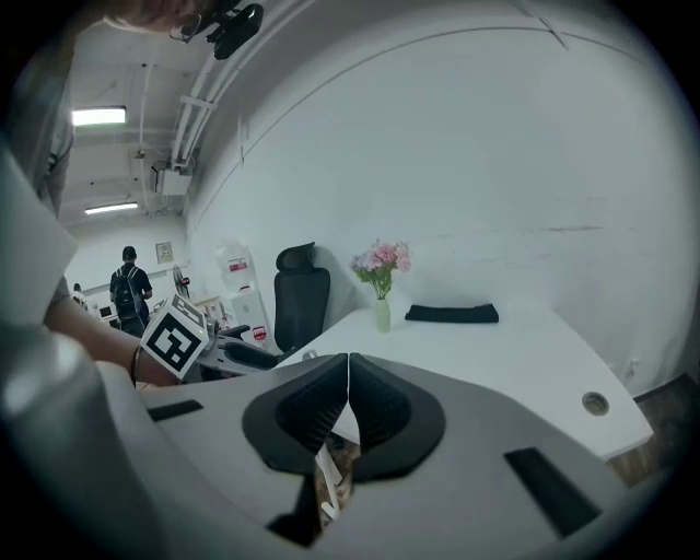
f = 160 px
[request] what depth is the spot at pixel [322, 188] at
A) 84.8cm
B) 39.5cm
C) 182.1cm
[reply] A
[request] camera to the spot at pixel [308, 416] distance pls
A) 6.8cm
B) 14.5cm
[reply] A
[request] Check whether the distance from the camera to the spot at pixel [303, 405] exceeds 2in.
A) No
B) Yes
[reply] B
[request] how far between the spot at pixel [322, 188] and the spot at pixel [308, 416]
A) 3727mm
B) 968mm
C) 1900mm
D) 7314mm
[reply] B
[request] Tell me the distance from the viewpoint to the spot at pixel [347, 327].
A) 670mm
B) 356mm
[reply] A
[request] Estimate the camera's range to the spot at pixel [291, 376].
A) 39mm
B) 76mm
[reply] B
